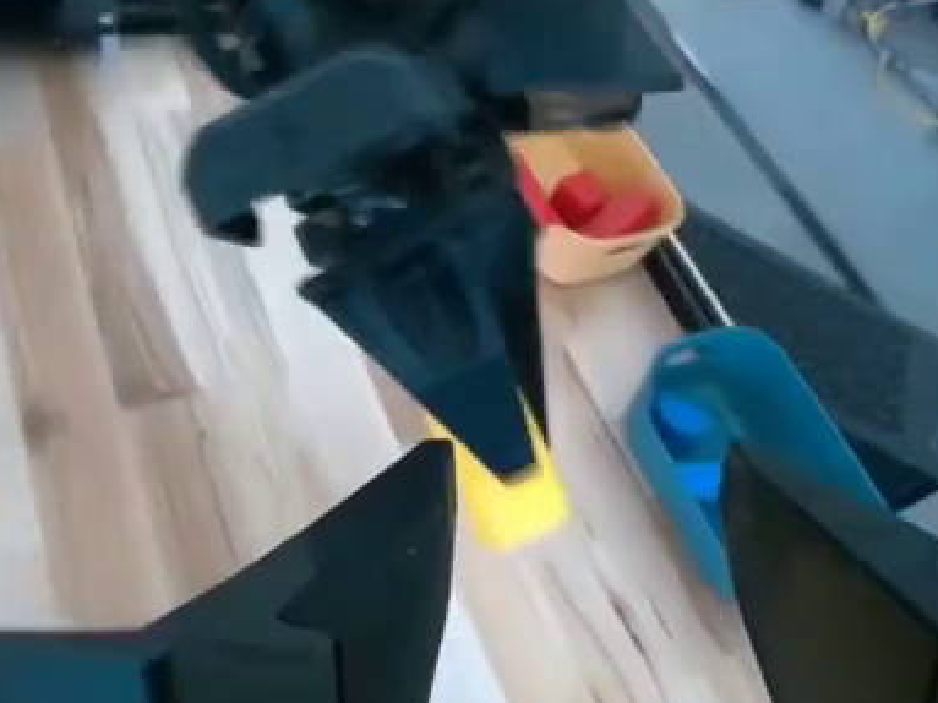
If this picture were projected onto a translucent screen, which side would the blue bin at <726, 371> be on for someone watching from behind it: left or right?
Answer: left
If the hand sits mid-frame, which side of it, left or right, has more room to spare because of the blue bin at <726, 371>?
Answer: left
